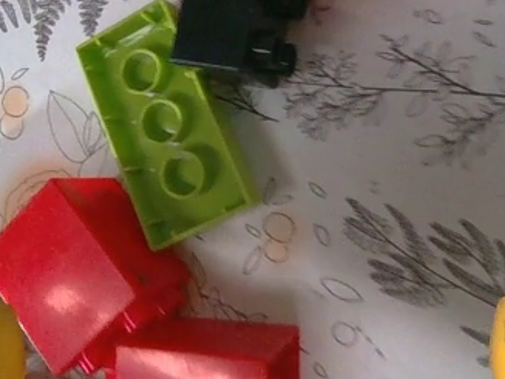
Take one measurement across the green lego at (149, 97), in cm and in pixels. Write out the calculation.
Real size ≈ 6.3 cm
Endpoints: (116, 24), (208, 225)
Size in pixels = √((208 − 116)² + (225 − 24)²) = 221 px
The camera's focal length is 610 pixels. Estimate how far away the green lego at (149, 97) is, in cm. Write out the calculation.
Distance = focal length × real size ÷ size in pixels = 610 × 6.3 ÷ 221 = 17.4 cm
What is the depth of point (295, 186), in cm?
16.6
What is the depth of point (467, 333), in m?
0.15
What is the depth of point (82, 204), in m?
0.15
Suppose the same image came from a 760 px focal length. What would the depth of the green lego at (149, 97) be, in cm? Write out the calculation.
Distance = focal length × real size ÷ size in pixels = 760 × 6.3 ÷ 221 = 21.7 cm
